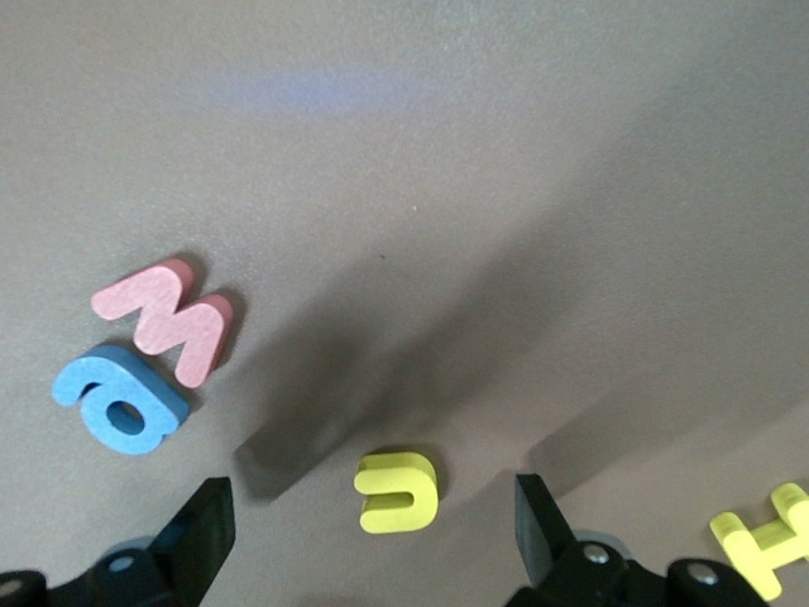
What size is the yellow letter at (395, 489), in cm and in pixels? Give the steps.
Physical span ≈ 2.5 cm
Edge pixels: (392, 453), (400, 532)
Apparent span = √((400 − 392)² + (532 − 453)²) = 79 px
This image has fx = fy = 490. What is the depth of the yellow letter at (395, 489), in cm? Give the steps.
Depth = focal length × physical span ÷ apparent span = 490 × 2.5 ÷ 79 = 15.5 cm
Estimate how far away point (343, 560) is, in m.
0.163
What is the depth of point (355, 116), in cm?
12.0
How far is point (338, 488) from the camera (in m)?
0.154
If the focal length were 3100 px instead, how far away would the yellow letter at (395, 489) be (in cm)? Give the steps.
Depth = focal length × physical span ÷ apparent span = 3100 × 2.5 ÷ 79 = 98.1 cm
